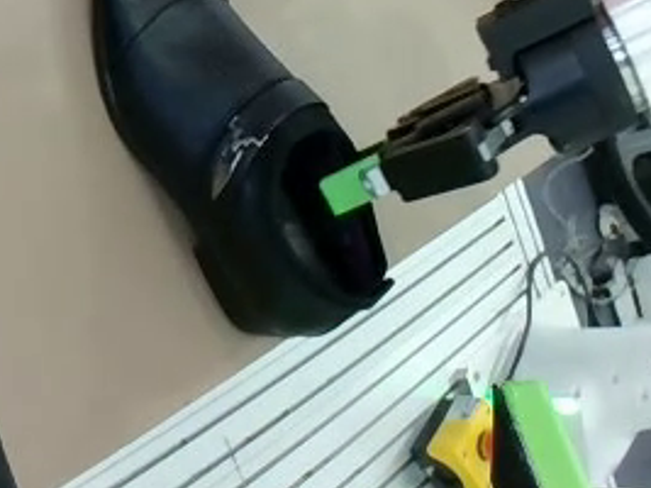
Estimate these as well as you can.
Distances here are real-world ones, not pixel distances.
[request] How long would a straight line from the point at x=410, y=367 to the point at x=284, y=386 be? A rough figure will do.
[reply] Around 17 cm.
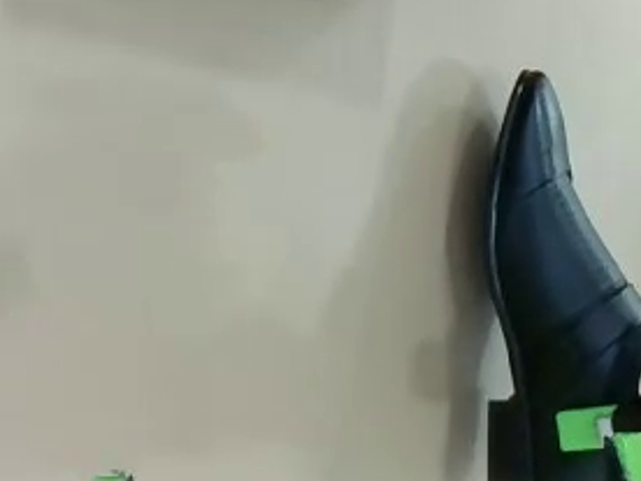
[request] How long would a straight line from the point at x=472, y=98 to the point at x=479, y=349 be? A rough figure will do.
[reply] Around 16 cm.
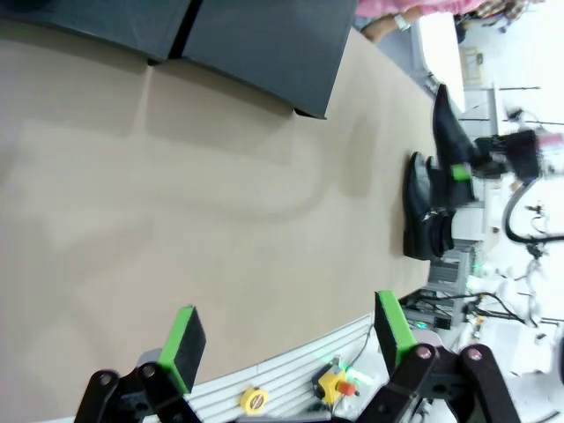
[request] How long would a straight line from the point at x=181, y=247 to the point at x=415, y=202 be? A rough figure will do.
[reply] Around 59 cm.
